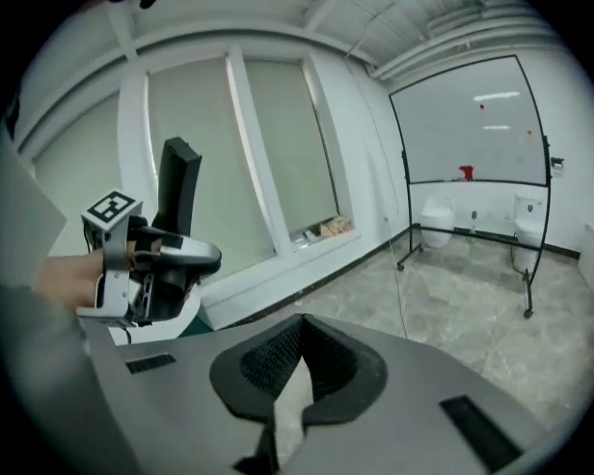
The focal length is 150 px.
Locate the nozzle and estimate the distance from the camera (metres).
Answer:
(179, 192), 0.139 metres

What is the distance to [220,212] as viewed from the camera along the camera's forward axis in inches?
46.46

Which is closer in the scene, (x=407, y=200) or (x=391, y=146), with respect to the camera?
(x=391, y=146)

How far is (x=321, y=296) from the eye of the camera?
1.33 m

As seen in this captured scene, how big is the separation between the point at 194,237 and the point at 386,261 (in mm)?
2031

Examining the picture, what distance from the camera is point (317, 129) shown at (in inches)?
56.45

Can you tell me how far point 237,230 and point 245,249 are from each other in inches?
7.27

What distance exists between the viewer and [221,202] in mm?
1168

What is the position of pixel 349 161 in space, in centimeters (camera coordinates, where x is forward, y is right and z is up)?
(143.8, 56.6, 83.6)

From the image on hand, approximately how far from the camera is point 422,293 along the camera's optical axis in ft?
3.11

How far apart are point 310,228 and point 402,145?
4.255 ft

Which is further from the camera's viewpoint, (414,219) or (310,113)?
(414,219)

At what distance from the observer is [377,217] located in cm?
174.6

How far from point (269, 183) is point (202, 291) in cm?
106.9

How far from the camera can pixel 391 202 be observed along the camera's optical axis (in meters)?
1.85

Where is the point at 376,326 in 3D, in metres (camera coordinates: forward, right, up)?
(0.850, 0.559, -0.627)

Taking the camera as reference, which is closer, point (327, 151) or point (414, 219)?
point (327, 151)

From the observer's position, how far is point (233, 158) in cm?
113.8
